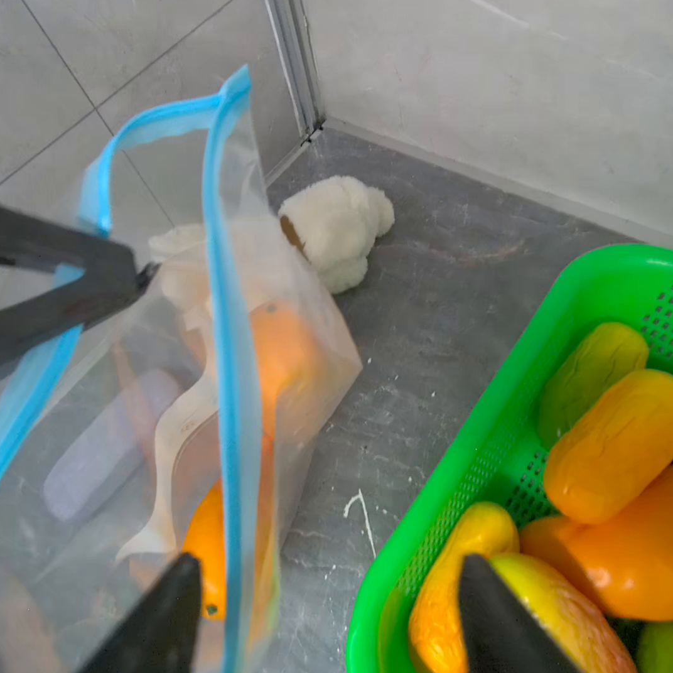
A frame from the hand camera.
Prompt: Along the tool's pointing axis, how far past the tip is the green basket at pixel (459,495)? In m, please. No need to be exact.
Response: approx. 0.16 meters

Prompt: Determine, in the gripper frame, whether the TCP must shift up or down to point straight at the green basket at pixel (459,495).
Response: down

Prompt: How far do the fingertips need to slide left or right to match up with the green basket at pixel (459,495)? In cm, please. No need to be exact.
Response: right by 9 centimeters

